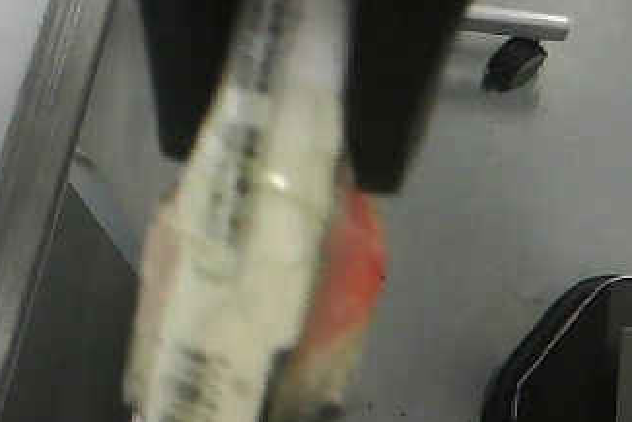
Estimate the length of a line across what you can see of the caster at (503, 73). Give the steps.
Actual size: about 7.8 cm
Edge pixels: (486, 91), (535, 41)
Size in pixels = sqrt((535 - 486)^2 + (91 - 41)^2) = 70 px
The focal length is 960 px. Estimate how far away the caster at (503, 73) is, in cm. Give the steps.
Distance = focal length * actual size / size in pixels = 960 * 7.8 / 70 = 107.0 cm
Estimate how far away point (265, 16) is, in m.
0.096
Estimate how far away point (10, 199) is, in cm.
26.6
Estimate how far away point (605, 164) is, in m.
1.098
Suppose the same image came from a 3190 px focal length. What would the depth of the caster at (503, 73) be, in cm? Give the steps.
Distance = focal length * actual size / size in pixels = 3190 * 7.8 / 70 = 355.5 cm
